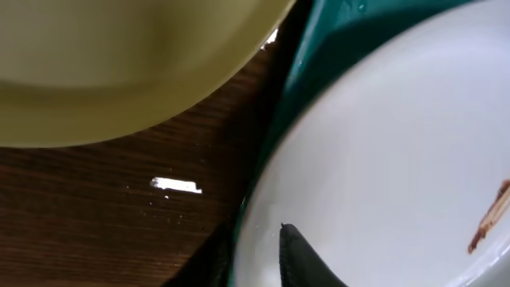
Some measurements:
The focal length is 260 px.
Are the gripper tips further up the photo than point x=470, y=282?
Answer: Yes
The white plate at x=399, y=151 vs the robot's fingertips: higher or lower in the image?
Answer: Higher
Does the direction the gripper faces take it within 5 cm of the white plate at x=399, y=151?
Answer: No
